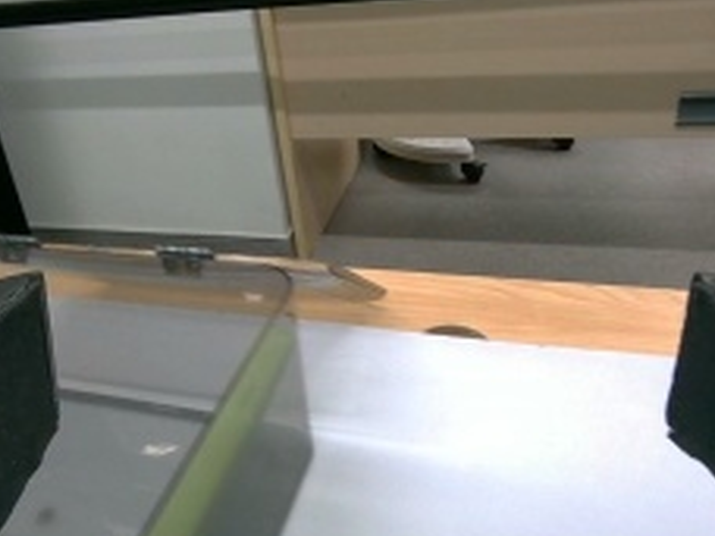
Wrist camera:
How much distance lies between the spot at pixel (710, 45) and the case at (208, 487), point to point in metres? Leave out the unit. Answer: 1.29
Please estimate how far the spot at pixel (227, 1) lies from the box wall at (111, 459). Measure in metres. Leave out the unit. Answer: 0.88
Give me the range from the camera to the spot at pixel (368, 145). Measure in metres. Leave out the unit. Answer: 2.21
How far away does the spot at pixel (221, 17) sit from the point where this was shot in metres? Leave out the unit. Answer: 1.38
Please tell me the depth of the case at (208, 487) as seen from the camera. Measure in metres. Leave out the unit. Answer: 0.22
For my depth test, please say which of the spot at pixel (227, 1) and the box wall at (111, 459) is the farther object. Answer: spot at pixel (227, 1)
